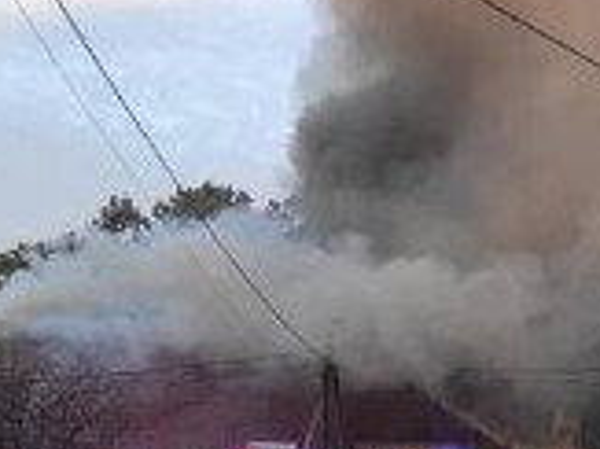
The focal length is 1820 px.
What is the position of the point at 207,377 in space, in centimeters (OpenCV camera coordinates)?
(-185, 313, 3786)

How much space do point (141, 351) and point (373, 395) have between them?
5.15 metres

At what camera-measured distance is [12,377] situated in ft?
114

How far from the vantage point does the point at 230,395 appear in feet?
131

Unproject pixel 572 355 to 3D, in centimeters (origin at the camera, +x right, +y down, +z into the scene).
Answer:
(537, 258, 3568)

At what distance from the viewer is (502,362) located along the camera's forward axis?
34903mm

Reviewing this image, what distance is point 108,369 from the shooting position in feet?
115

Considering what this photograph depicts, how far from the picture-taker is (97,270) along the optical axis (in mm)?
32971

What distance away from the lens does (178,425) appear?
131ft

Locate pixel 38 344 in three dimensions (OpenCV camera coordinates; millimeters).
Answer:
(-4652, 2152, 33613)

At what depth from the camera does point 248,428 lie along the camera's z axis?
41.3 m

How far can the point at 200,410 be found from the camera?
39881 millimetres

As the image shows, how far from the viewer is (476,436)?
38491mm
